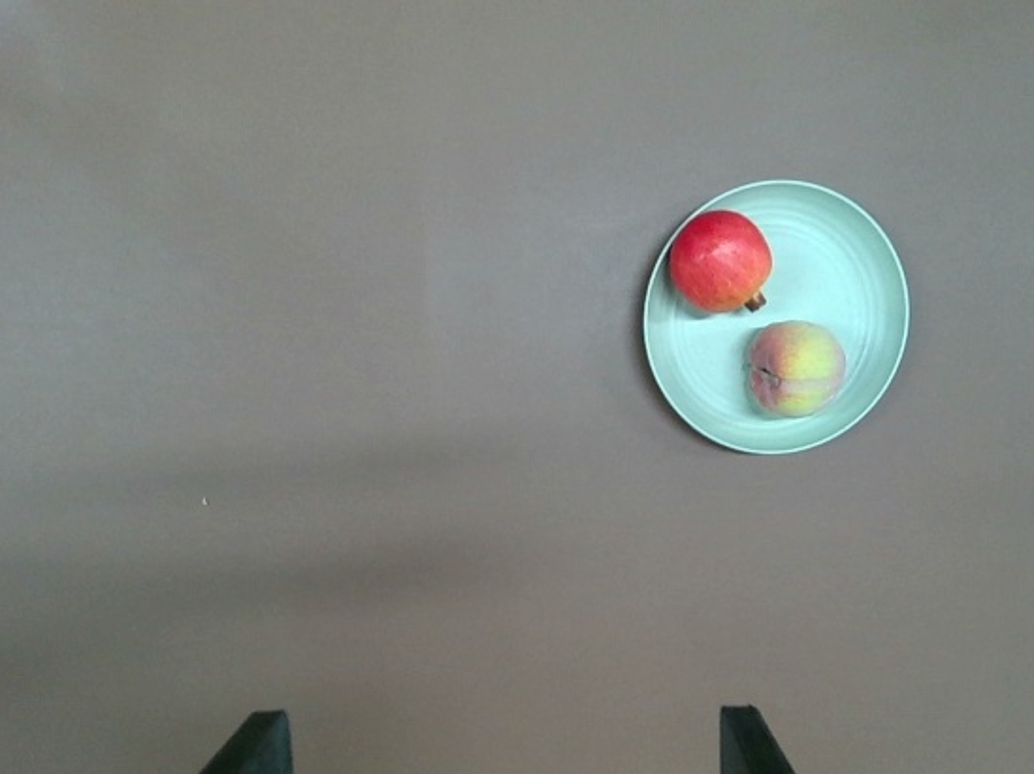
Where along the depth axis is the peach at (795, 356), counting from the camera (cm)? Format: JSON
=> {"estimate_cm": 56.8}
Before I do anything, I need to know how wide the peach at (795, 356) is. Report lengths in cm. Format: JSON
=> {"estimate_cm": 7.2}
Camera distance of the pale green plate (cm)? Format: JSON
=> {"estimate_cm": 61.5}
